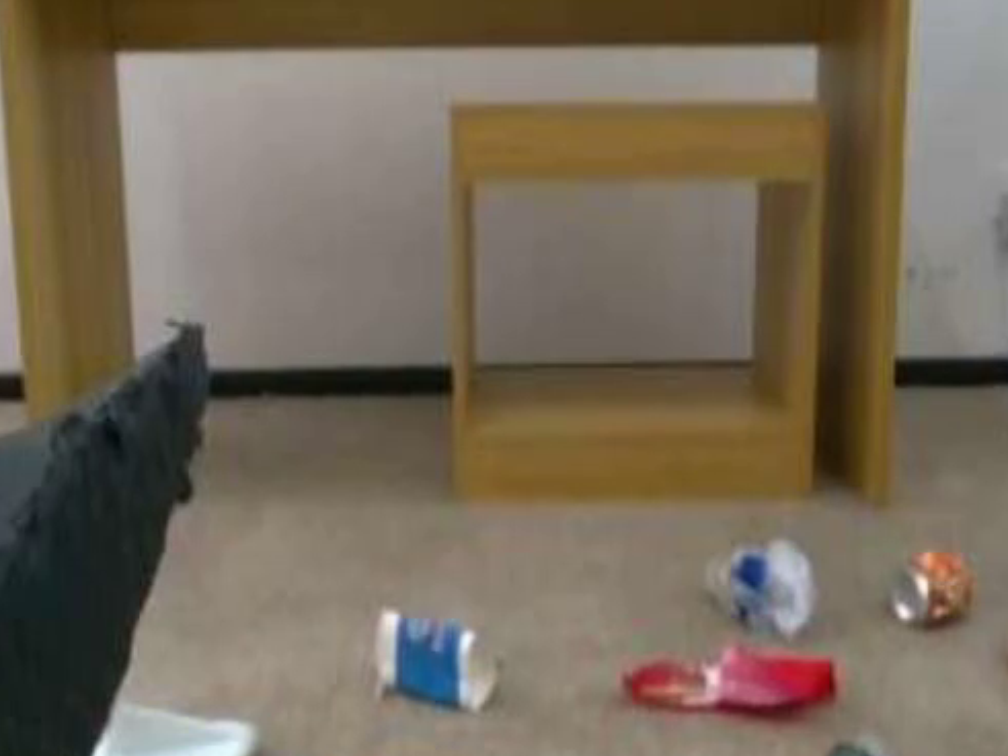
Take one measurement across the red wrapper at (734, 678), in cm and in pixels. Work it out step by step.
Real span: about 22.6 cm
Edges: (625, 678), (836, 678)
Span in pixels = 836 - 625 = 211 px
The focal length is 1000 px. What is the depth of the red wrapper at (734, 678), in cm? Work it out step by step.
Depth = focal length * real span / span in pixels = 1000 * 22.6 / 211 = 107.1 cm
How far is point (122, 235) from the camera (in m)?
1.85
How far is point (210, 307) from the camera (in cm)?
215.6
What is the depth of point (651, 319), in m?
2.15
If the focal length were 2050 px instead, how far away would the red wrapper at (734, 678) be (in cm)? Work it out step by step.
Depth = focal length * real span / span in pixels = 2050 * 22.6 / 211 = 219.6 cm
